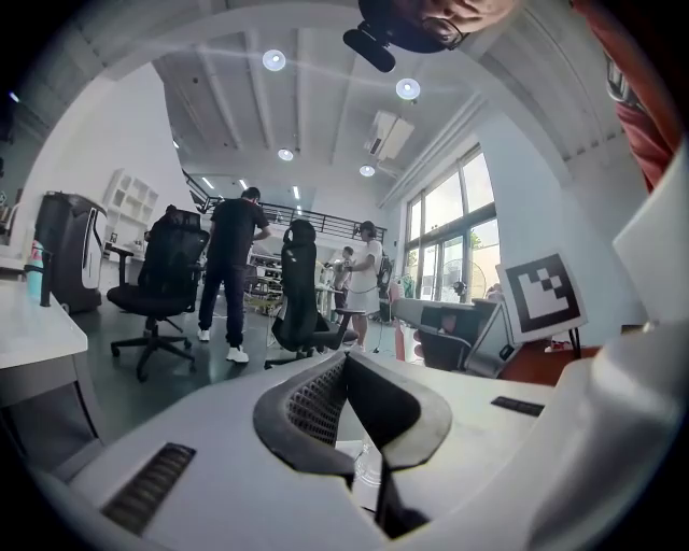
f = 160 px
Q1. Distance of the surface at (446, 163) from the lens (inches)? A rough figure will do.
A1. 145 inches

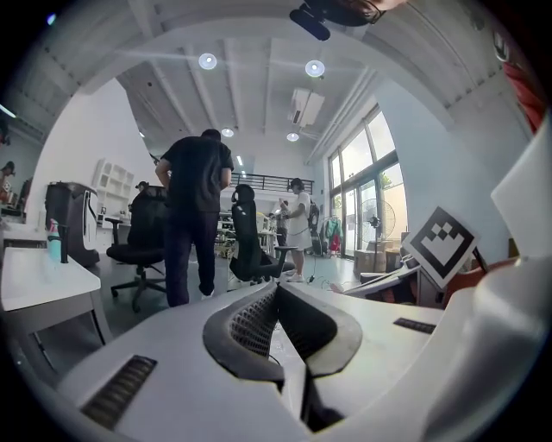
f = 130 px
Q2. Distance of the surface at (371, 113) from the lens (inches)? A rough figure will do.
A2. 116 inches

